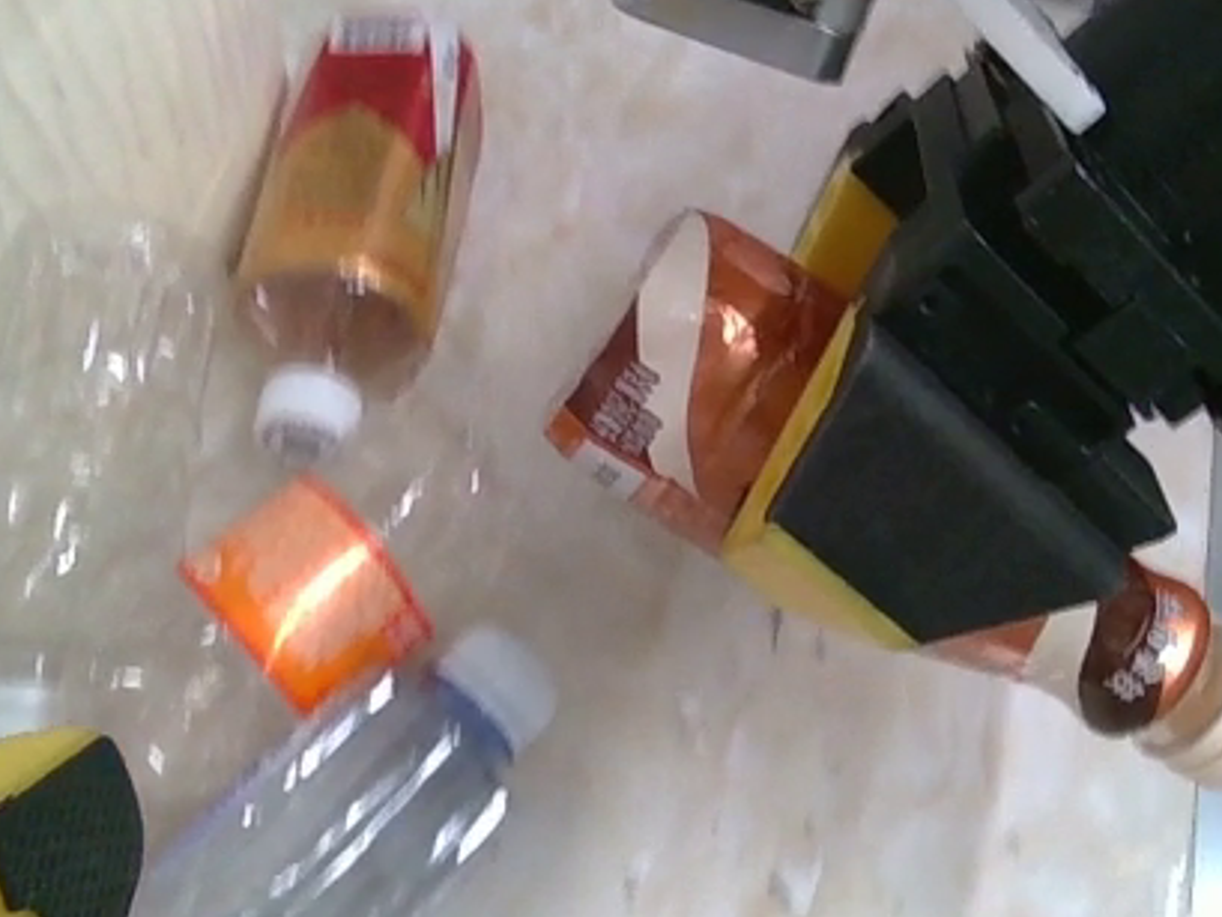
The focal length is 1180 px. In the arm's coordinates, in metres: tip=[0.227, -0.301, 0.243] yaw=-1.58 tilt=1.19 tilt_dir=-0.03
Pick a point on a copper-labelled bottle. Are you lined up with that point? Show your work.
Copper-labelled bottle: pixel (688, 350)
Spot straight below the gripper: below the image
Gap right in the image: about -0.001 m
Gap up in the image: about 0.109 m
Image right, in the arm's axes = (cos(yaw), sin(yaw)) = (cos(-1.58), sin(-1.58)) = (-0.009, -1.000)
Image up, in the arm's axes = (-sin(yaw), cos(yaw)) = (1.000, -0.009)
Move = gap right * image right + gap up * image up = -0.001 * (-0.009, -1.000) + 0.109 * (1.000, -0.009) = (0.109, 0.000) m
Goal = tip + move = (0.227, -0.301) + (0.109, 0.000) = (0.336, -0.301) m
Distance to move = sqrt(0.109^2 + 0.000^2) = 0.109 m
Lined up (within 0.02 m)? 0.109 >= 0.02, so no
